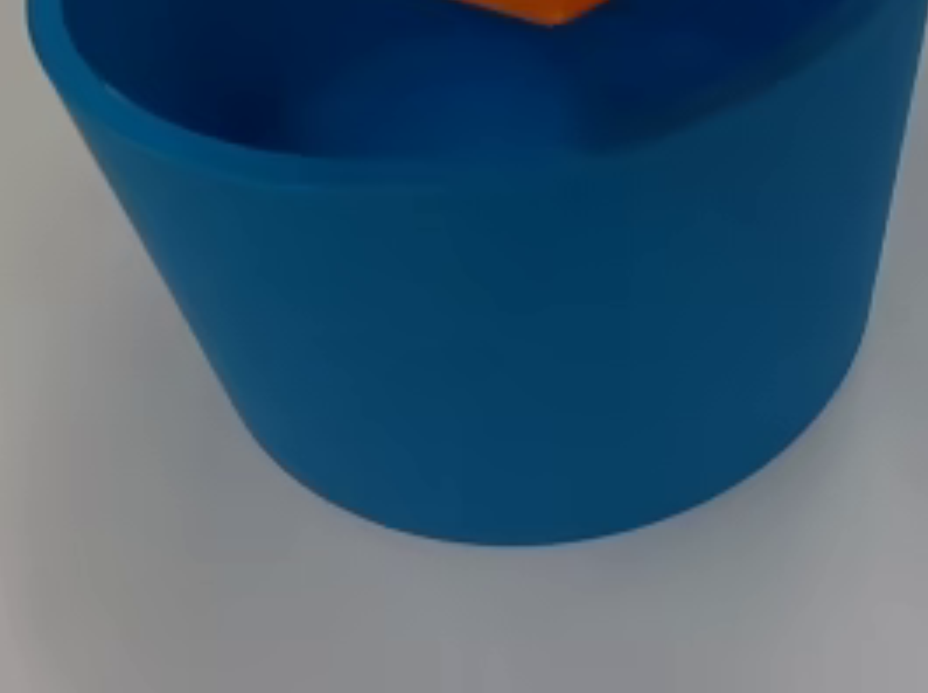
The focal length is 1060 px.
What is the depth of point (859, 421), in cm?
23.0
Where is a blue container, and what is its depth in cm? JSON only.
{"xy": [530, 330], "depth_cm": 17.1}
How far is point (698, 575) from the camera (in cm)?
21.3
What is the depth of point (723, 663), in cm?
20.1
